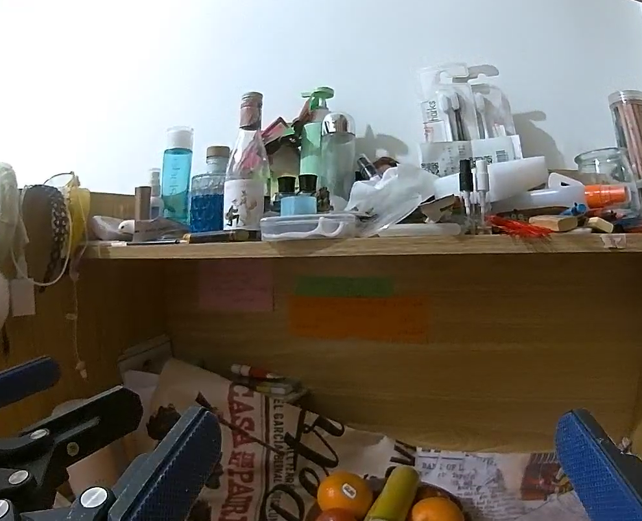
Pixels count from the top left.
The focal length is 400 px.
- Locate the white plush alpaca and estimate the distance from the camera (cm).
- I can't see the white plush alpaca here.
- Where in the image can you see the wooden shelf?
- (x=397, y=245)
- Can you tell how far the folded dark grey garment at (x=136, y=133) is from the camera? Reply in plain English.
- The camera can't see the folded dark grey garment from here.
